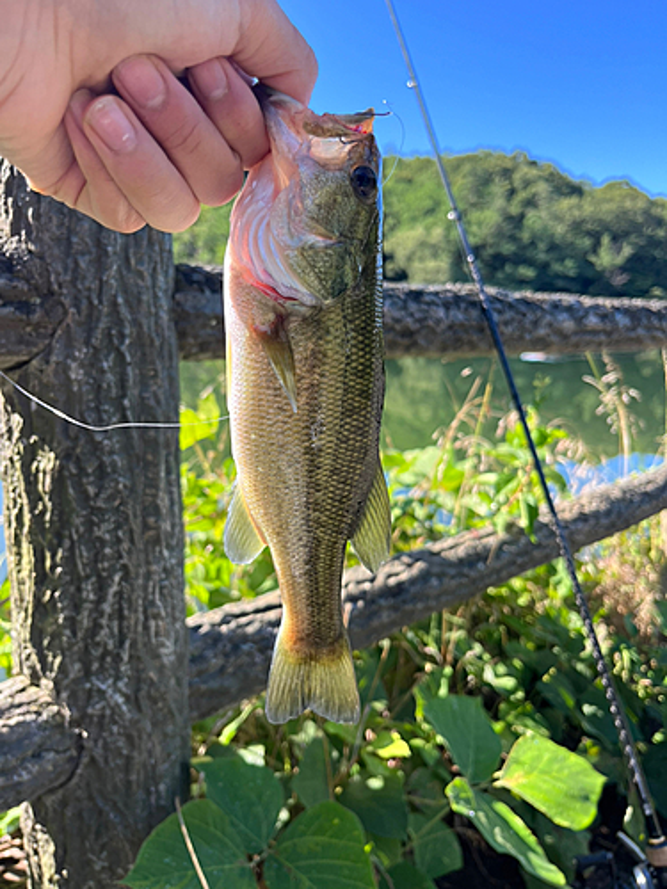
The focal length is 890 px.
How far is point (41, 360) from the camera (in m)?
0.520
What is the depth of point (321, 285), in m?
0.413
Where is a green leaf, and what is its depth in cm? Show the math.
Position in the image: (504, 831)
Edge pixels: (449, 784), (564, 884)
Apparent size = √((564 − 449)² + (884 − 784)²) = 152 px
Actual size ≈ 10.5 cm
Depth = focal length × actual size / apparent size = 890 × 10.5 / 152 = 61.5 cm
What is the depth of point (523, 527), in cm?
86.9
